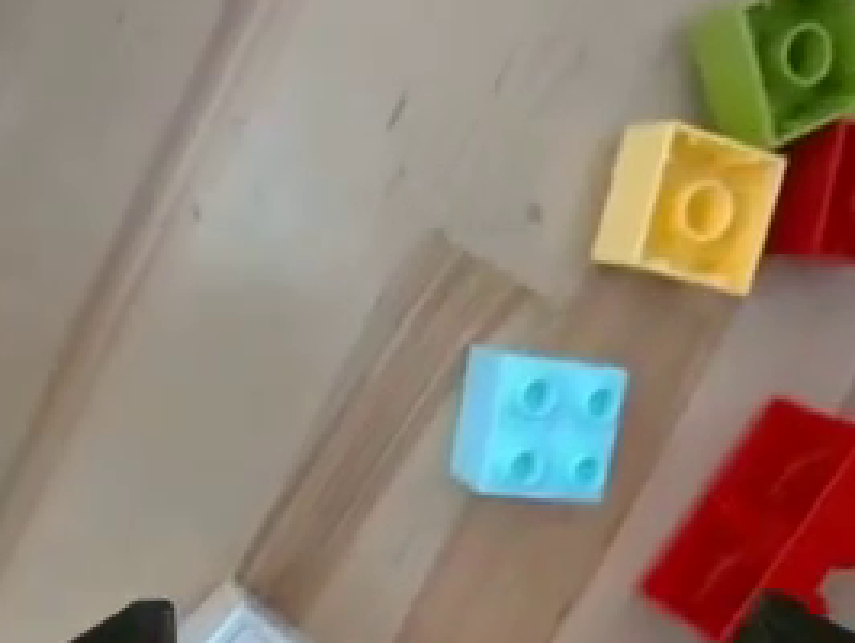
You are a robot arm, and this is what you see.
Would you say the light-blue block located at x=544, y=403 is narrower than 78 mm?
Yes
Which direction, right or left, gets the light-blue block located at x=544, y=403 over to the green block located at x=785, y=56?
Right
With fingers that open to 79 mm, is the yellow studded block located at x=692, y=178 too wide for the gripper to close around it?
No
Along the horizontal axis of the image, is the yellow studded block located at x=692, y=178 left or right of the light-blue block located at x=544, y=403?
Right
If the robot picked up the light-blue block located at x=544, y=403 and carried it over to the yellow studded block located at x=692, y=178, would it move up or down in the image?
Up
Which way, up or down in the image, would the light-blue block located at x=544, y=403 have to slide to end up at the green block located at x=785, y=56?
Up
